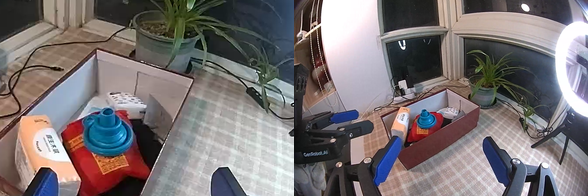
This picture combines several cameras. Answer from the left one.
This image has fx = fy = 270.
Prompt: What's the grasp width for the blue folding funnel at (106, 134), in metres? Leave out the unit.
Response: 0.063

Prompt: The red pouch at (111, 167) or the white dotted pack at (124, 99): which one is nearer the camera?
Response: red pouch

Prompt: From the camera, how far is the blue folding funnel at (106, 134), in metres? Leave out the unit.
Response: 0.310

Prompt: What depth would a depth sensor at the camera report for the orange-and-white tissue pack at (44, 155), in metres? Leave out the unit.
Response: 0.269

